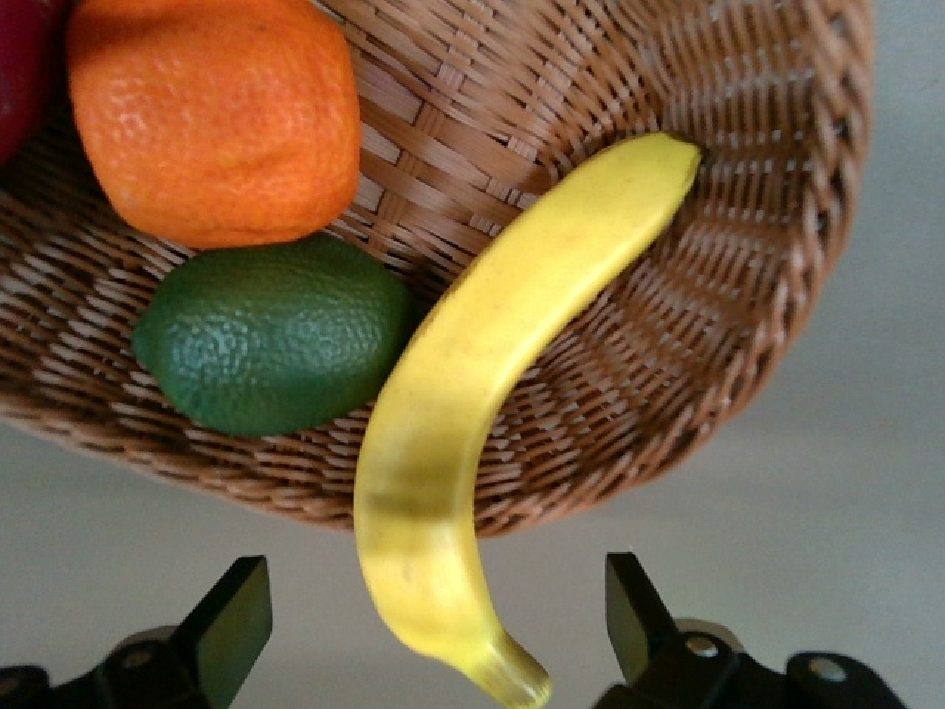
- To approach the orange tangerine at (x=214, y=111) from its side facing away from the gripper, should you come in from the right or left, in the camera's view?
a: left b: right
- a
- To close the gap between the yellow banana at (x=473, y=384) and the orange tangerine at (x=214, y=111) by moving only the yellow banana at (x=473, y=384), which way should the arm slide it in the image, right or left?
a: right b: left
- b
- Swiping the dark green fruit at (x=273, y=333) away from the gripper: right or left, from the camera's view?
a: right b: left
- b
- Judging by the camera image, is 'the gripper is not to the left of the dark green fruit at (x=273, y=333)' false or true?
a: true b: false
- a
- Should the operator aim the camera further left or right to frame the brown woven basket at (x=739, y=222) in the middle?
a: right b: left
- a
